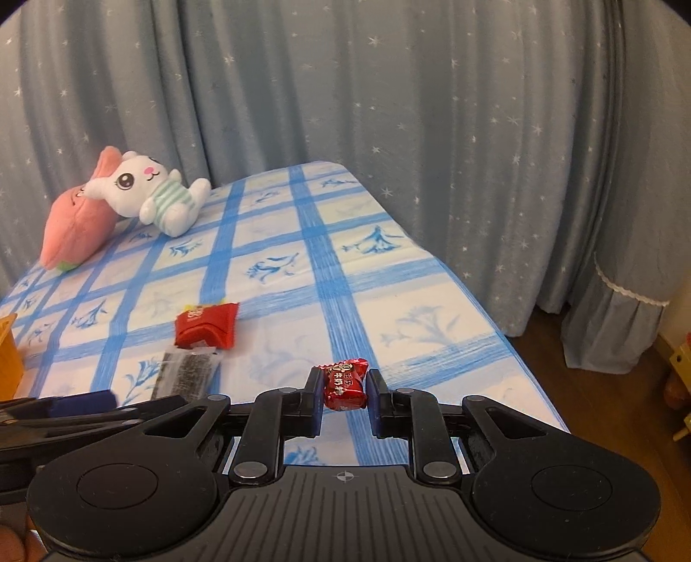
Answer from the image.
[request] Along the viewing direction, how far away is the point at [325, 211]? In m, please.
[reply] 0.417 metres from the camera.
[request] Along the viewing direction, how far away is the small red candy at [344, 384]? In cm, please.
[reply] Close to 13.1 centimetres.
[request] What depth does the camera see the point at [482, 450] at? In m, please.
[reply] The depth is 0.067 metres.
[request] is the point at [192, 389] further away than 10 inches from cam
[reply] no
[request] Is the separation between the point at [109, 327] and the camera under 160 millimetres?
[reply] no
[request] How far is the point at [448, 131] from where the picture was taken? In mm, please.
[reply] Looks like 732 millimetres.
